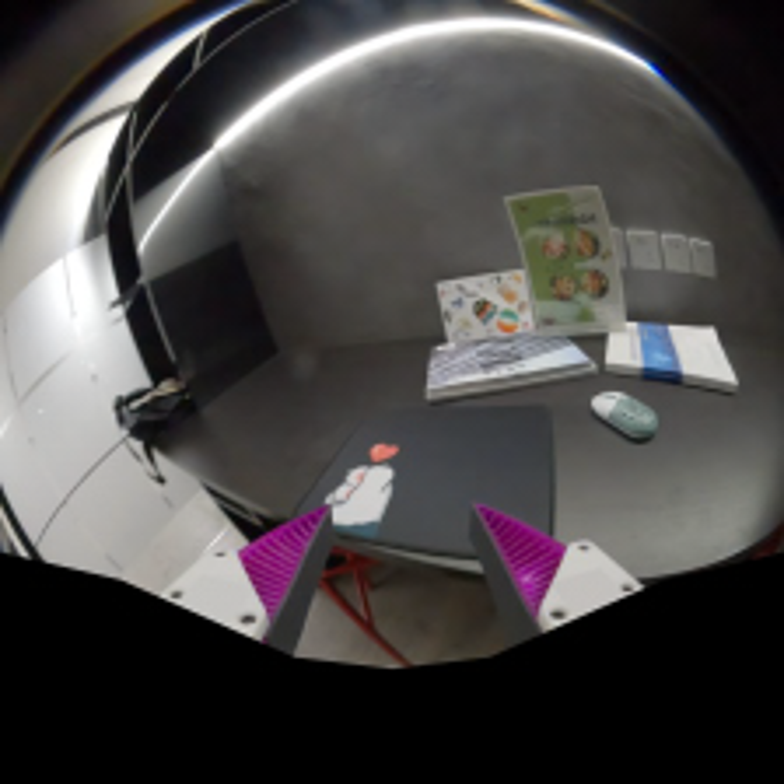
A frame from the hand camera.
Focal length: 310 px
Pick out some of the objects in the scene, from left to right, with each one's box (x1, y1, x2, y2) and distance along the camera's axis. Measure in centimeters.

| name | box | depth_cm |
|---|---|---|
| black bag | [116, 378, 192, 483] | 68.9 |
| black mouse pad | [301, 406, 553, 556] | 35.9 |
| white book | [427, 332, 598, 402] | 55.1 |
| white patterned card | [438, 270, 532, 343] | 65.2 |
| green picture card | [504, 186, 626, 336] | 47.5 |
| computer mouse | [592, 392, 658, 441] | 31.0 |

